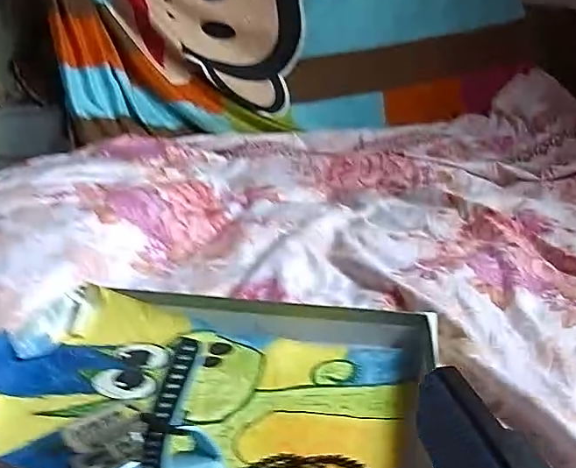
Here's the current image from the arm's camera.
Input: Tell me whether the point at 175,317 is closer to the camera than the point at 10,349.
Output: no
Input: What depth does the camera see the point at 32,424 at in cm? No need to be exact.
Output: 36 cm
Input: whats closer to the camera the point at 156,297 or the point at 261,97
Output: the point at 156,297
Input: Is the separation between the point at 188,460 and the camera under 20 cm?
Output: no
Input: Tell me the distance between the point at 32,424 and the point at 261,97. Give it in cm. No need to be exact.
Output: 138 cm
